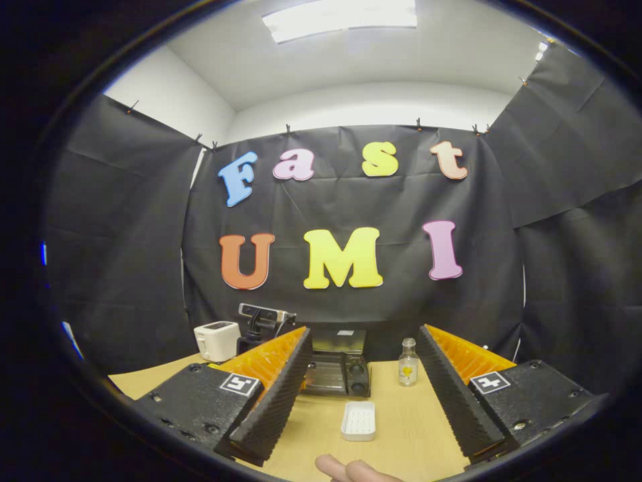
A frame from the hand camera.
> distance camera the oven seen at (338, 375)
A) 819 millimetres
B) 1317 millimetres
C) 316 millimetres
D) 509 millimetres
D
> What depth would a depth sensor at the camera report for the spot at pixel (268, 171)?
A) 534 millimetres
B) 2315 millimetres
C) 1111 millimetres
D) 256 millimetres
C
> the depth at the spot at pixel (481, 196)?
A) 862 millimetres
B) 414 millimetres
A
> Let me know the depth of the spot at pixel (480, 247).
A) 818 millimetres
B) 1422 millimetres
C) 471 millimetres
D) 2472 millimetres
A
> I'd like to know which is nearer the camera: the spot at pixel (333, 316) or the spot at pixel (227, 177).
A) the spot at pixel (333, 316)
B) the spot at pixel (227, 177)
A
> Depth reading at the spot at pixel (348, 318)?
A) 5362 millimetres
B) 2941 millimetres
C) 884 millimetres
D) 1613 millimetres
C
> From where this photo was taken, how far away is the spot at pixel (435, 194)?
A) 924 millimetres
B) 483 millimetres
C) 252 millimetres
A
